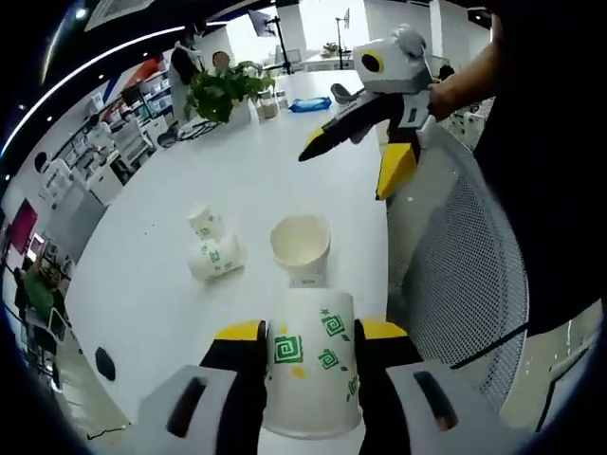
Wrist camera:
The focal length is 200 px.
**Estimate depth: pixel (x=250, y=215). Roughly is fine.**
0.41 metres

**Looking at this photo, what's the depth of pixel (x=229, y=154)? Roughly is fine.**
0.61 metres

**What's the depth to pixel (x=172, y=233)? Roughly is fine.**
0.42 metres

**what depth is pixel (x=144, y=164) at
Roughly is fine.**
0.83 metres

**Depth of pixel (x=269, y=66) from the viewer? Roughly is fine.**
1.62 metres

